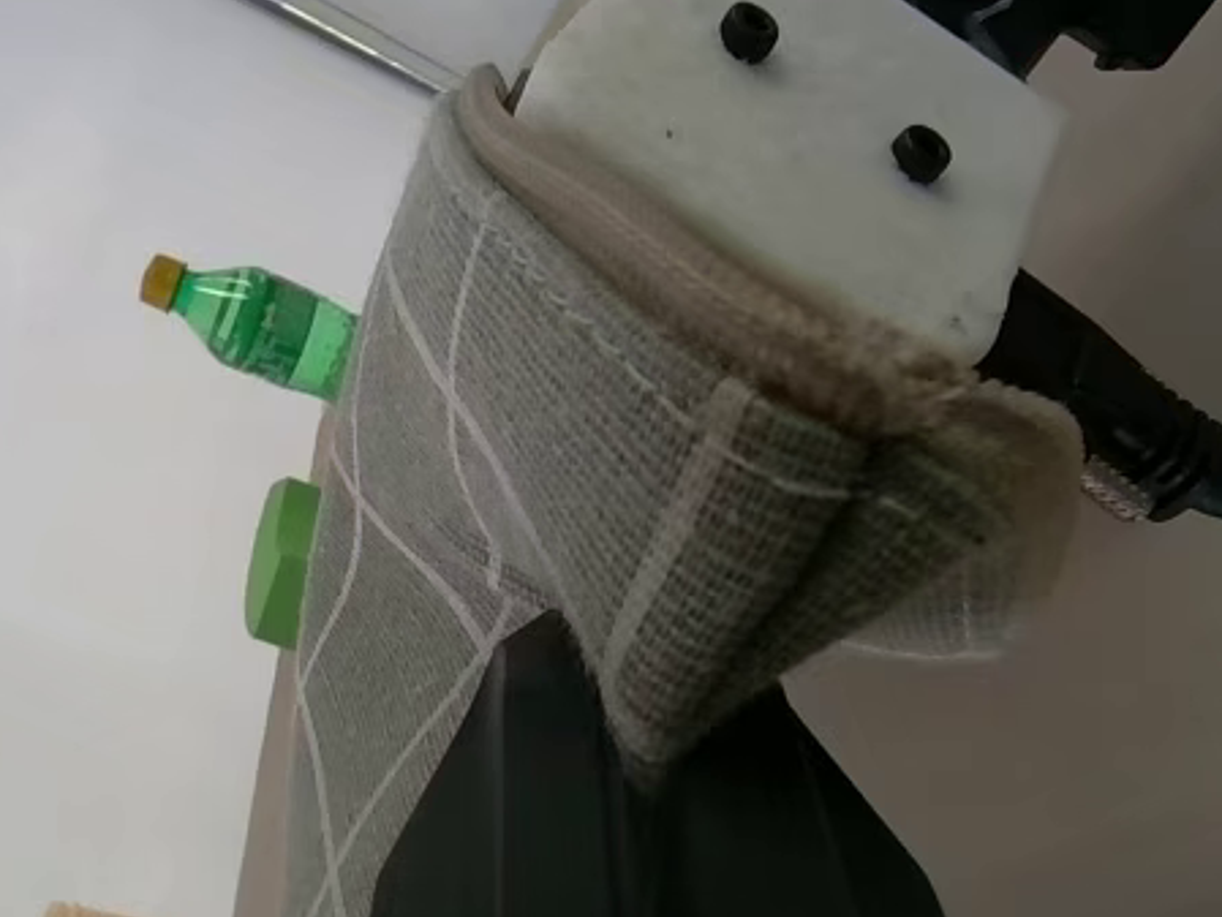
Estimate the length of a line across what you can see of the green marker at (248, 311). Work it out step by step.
Physical size ≈ 5.7 cm
Edges: (228, 366), (263, 274)
Size in pixels = √((263 − 228)² + (366 − 274)²) = 98 px
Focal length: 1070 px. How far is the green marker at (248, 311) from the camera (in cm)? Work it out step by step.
Depth = focal length × physical size / size in pixels = 1070 × 5.7 / 98 = 62.2 cm
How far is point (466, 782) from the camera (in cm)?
6.6
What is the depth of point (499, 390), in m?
0.087
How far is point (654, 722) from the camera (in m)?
0.068
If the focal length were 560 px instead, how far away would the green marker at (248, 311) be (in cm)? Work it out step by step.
Depth = focal length × physical size / size in pixels = 560 × 5.7 / 98 = 32.6 cm
